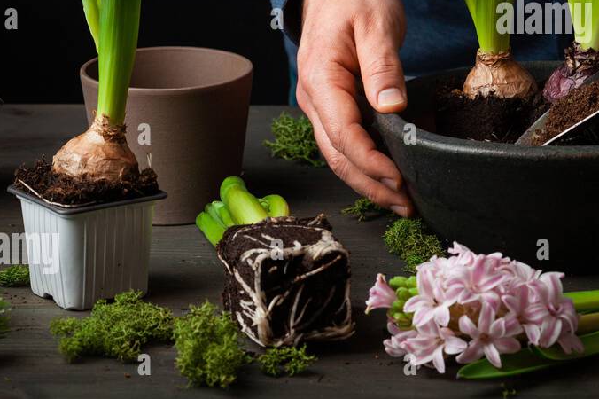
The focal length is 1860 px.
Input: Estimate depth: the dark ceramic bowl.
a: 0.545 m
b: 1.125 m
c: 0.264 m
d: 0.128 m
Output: b
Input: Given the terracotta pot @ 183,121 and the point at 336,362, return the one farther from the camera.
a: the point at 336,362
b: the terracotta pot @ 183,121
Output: b
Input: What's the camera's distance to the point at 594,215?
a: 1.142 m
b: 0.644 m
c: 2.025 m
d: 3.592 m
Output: a
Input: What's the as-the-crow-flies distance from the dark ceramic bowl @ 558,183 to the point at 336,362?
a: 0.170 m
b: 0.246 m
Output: a
